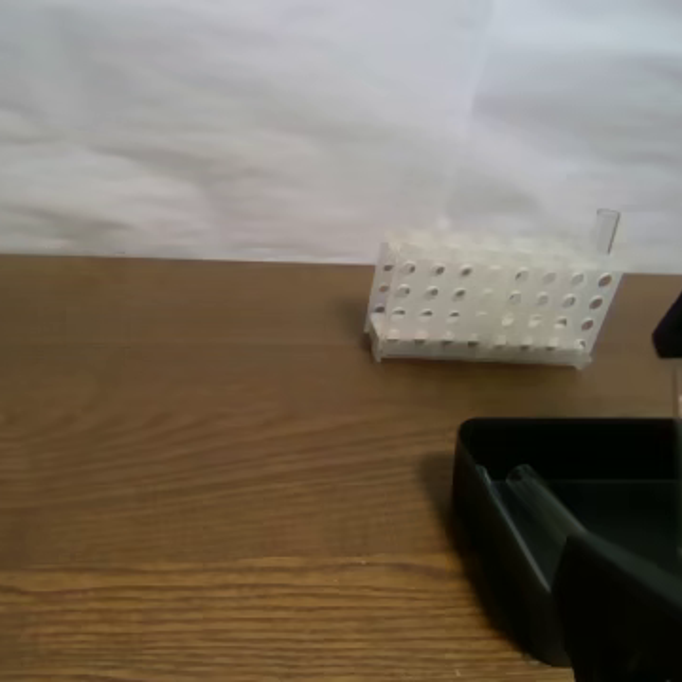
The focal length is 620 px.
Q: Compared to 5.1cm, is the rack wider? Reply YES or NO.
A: YES
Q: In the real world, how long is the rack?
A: 19.0cm
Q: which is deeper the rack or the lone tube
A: The lone tube
